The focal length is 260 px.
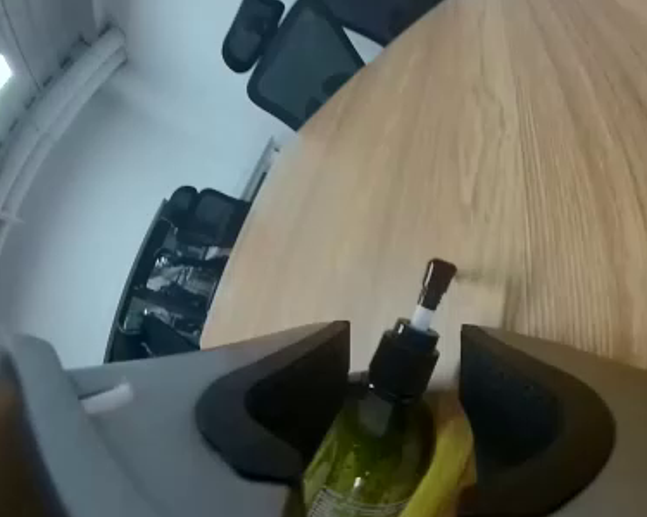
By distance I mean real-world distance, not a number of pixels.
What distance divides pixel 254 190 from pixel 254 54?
1.062 m

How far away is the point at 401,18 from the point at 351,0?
19.8cm

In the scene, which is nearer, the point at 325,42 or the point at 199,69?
the point at 325,42

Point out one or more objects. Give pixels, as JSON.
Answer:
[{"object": "bottle", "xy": [366, 462]}]

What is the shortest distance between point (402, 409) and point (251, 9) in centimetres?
104.2

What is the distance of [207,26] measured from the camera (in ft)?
3.933

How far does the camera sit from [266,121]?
1.784 m

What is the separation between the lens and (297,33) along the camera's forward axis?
67.9cm

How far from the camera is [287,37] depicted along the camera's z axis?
70.2cm

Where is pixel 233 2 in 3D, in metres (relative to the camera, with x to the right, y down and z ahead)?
(-0.586, -1.268, 1.016)

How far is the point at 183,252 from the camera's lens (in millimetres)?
1885

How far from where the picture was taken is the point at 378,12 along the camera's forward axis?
682mm

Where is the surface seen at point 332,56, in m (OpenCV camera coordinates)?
(-0.013, -0.635, 0.693)

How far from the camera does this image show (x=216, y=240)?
1518mm

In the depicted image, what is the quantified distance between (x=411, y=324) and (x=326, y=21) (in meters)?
0.900

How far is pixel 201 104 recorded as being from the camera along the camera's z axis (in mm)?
1836

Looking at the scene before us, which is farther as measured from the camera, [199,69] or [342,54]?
[199,69]
